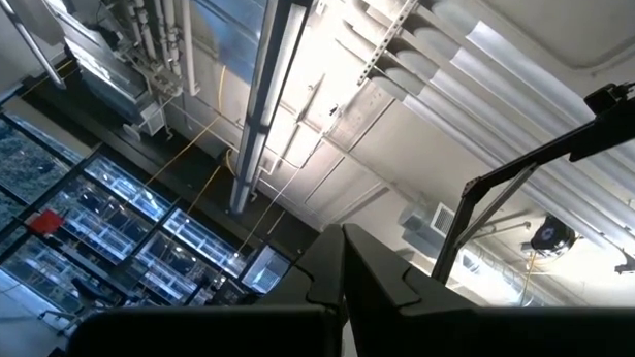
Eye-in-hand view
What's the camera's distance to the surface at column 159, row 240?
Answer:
4.18 m
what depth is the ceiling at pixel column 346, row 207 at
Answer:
4.03 m
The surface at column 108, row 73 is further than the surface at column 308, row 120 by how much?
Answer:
0.75 m
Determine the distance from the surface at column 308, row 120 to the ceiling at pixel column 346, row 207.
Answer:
1.36 m
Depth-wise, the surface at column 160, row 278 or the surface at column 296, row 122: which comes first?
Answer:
the surface at column 296, row 122
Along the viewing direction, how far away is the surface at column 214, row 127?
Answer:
4.14 m
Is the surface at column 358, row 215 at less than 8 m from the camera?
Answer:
yes
